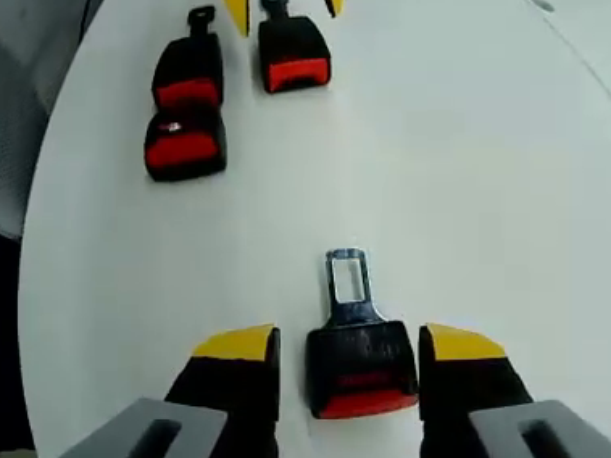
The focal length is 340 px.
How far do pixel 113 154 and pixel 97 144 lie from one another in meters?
0.022

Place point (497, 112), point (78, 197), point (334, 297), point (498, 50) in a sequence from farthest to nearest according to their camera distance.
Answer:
point (498, 50)
point (497, 112)
point (78, 197)
point (334, 297)

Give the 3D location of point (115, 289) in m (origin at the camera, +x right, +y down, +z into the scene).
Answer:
(-0.114, 0.039, 0.181)

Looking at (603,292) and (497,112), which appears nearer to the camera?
(603,292)

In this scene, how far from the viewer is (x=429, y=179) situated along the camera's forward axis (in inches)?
8.41

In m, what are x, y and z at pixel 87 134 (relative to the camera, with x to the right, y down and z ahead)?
(-0.177, -0.069, 0.227)

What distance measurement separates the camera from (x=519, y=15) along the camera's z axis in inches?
12.27

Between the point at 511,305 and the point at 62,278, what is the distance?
28.3cm

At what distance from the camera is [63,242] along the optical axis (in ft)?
0.626

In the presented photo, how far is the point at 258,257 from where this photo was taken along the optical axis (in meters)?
0.192

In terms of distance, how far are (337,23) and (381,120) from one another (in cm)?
12.7

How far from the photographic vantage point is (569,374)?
0.156m

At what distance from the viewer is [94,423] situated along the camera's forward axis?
0.480 ft

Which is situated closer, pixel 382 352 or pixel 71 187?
pixel 382 352

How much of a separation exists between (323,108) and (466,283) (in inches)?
6.11

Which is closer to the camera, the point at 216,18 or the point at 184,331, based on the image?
the point at 184,331

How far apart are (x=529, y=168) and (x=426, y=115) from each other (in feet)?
0.305

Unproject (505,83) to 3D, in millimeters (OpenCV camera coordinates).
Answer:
(186, -132, 258)

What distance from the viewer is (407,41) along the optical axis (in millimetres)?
274

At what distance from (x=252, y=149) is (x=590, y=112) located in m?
0.343

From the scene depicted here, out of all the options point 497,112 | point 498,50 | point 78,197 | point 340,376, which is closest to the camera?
point 340,376

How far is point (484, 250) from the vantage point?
19.3cm

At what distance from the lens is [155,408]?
0.216 ft
